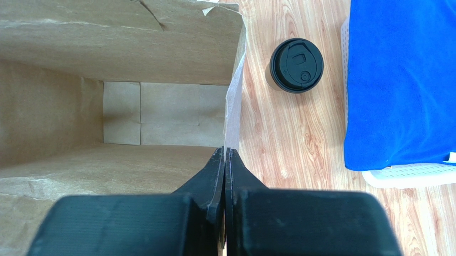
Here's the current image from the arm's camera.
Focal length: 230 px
Question: Compare the depth of the blue cloth near column 401, row 80 and the tall open paper bag near column 107, row 53; which is closer to the camera?
Options: the tall open paper bag | the blue cloth
Answer: the tall open paper bag

Question: How wide is the takeout coffee near column 296, row 65, so I know how far to open the claw?
Options: 2.0 cm | 4.1 cm | 8.5 cm
Answer: 8.5 cm

Question: camera to the takeout coffee near column 296, row 65 distance pls
Options: 36.2 cm | 21.5 cm
Answer: 36.2 cm

